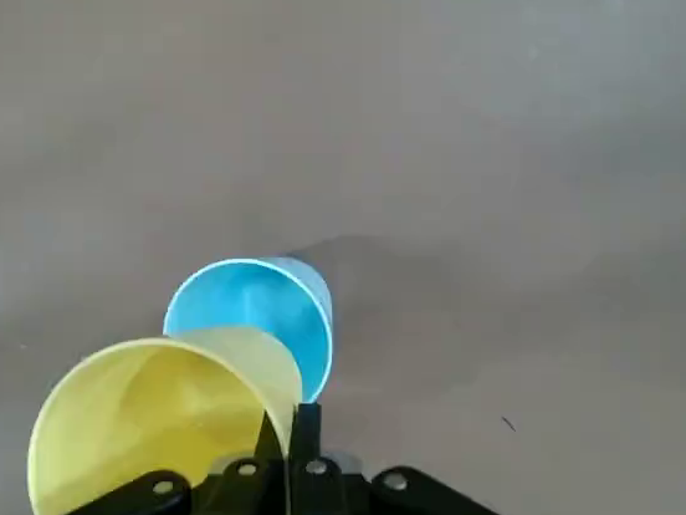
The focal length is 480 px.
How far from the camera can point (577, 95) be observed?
0.856 feet

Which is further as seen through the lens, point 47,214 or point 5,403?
point 5,403

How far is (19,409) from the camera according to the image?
0.322 m

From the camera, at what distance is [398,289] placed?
28.5cm

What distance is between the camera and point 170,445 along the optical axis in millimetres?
176

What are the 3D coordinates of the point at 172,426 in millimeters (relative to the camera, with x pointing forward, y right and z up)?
(181, -65, -65)

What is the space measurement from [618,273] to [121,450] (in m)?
0.260

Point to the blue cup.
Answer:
(255, 317)

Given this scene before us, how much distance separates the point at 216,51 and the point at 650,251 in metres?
0.268

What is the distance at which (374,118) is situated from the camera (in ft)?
0.894

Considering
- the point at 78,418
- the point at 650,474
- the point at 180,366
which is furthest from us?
the point at 650,474

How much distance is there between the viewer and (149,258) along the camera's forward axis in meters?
0.297

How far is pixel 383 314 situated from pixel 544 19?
0.183 metres

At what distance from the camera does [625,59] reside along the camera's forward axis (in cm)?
25.6

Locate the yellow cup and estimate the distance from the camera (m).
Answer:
(149, 421), 0.174 m

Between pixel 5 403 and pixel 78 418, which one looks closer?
pixel 78 418

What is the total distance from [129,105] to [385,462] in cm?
26.9

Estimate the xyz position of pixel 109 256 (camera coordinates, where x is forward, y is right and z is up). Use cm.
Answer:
(29.9, -14.8, 0.0)

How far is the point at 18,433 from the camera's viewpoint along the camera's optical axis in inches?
12.77
